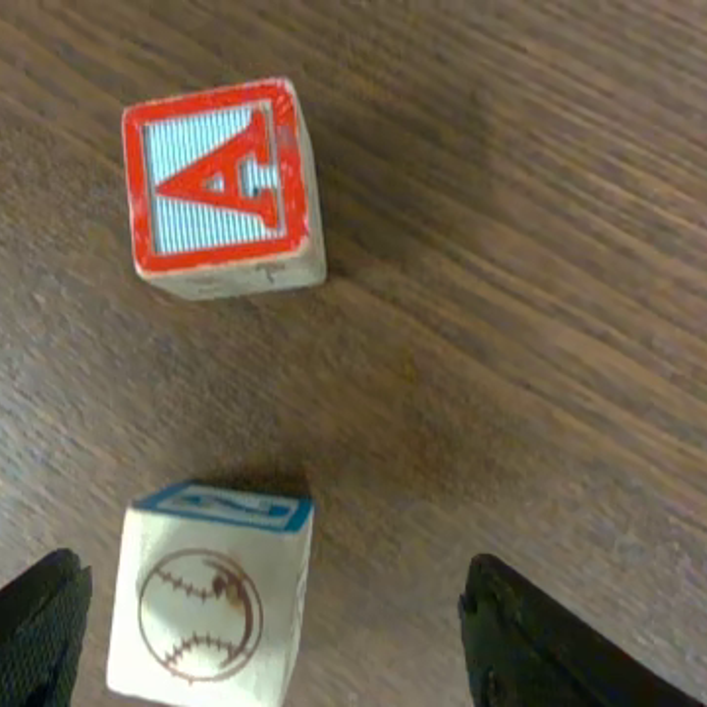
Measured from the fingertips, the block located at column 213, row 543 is 1.3cm away.
